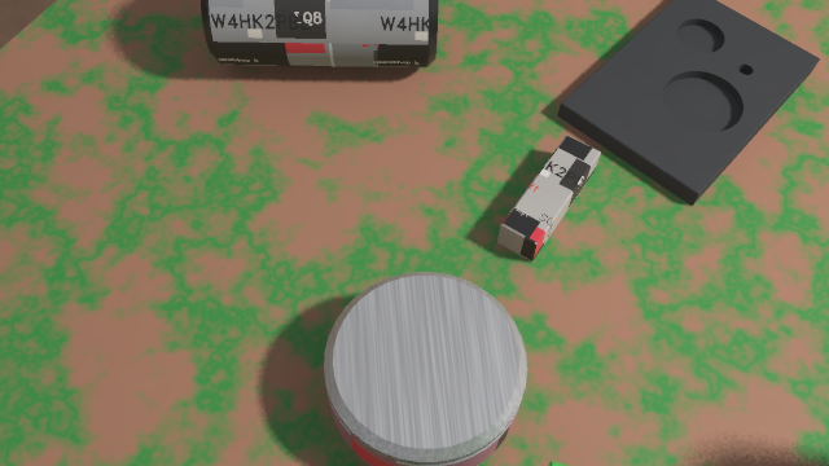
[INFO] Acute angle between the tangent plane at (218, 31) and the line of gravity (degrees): 17°
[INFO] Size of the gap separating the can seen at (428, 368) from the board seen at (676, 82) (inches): 4.9 inches
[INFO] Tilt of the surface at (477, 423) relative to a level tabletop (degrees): 0°
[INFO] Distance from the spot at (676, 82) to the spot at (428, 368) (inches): 9.3 inches
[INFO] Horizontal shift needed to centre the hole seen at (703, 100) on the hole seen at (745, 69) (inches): 1.5 inches
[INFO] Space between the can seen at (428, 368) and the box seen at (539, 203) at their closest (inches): 1.6 inches
